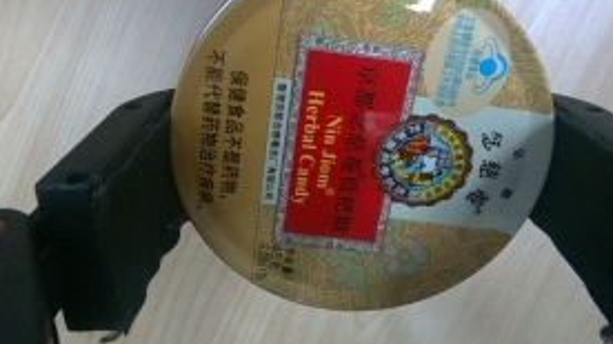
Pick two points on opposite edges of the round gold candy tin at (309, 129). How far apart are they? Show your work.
Physical size ~ 6.9 cm
Endpoints: (172, 129), (551, 129)
Size in the image = 551 - 172 = 379 px
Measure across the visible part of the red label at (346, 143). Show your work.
Physical size ~ 3.4 cm
Endpoints: (333, 237), (359, 57)
Size in the image = sqrt((359 - 333)**2 + (237 - 57)**2) = 182 px
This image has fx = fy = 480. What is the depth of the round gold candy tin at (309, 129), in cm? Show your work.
Depth = focal length * physical size / size in the image = 480 * 6.9 / 379 = 8.7 cm
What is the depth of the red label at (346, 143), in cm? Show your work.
Depth = focal length * physical size / size in the image = 480 * 3.4 / 182 = 9.0 cm
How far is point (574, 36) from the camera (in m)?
0.238
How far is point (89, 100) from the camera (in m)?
0.262
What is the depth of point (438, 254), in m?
0.092
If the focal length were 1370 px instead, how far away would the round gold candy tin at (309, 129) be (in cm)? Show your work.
Depth = focal length * physical size / size in the image = 1370 * 6.9 / 379 = 24.9 cm
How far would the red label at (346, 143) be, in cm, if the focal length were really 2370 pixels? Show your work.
Depth = focal length * physical size / size in the image = 2370 * 3.4 / 182 = 44.3 cm
